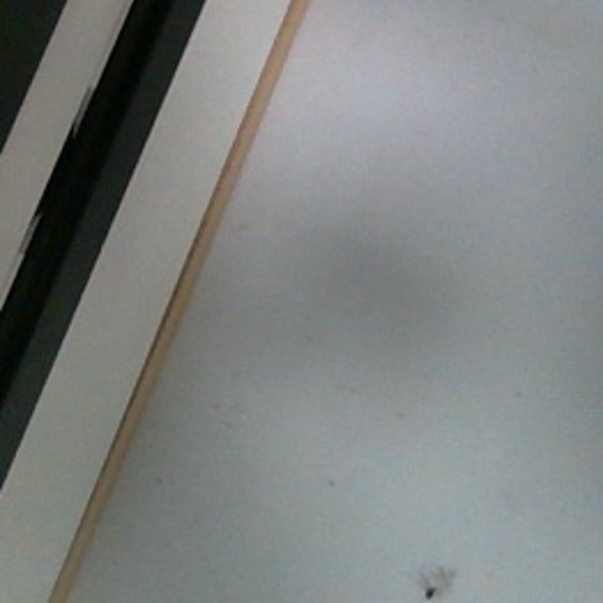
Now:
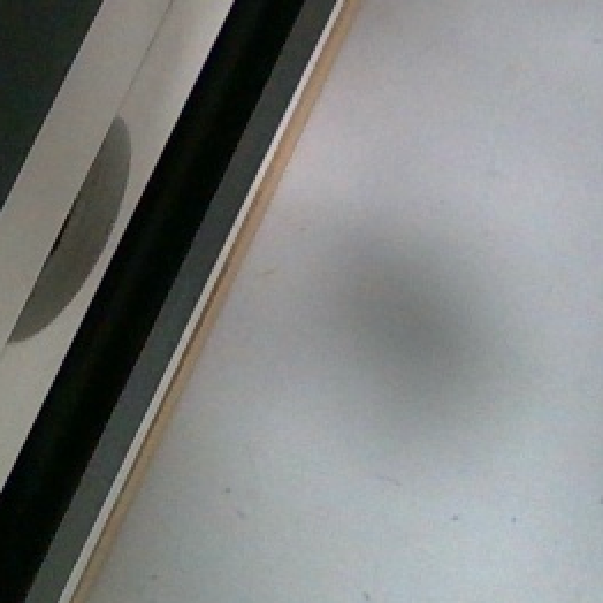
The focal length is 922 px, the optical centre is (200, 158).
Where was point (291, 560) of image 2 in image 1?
[271, 458]
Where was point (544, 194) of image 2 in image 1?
[464, 148]
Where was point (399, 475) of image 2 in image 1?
[355, 383]
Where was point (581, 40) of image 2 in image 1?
[490, 20]
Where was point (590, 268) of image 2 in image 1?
[503, 205]
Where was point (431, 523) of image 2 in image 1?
[382, 420]
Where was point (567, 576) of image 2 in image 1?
[492, 455]
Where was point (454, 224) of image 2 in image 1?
[392, 177]
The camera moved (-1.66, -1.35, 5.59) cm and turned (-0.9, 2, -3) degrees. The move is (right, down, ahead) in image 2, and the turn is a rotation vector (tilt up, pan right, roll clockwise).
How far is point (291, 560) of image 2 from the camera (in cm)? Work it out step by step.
In image 1: (271, 458)
Lens distortion: small
Corrected for the turn = (271, 458) rotated by (0.9, -2, 3) degrees = (223, 444)
Parallax in y = 444 - 560 = -116 px
Pixels from centre = 444 - 158 = 286 px
Depth = (focal length · move down - pixels from centre · move ahead) / parallax = (922 · (-1.35) - 286 · 5.59) / (-116) = (-1244.7 - 1598.74) / (-116) = -2843.44 / (-116) = 24.5 cm
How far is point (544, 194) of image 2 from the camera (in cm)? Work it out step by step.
In image 1: (464, 148)
Lens distortion: small
Corrected for the turn = (464, 148) rotated by (0.9, -2, 3) degrees = (430, 147)
Parallax in x = 430 - 544 = -114 px
Pixels from centre = 430 - 200 = 230 px
Depth = (focal length · move right - pixels from centre · move ahead) / parallax = (922 · (-1.66) - 230 · 5.59) / (-114) = (-1530.52 - 1285.7) / (-114) = -2816.22 / (-114) = 24.7 cm
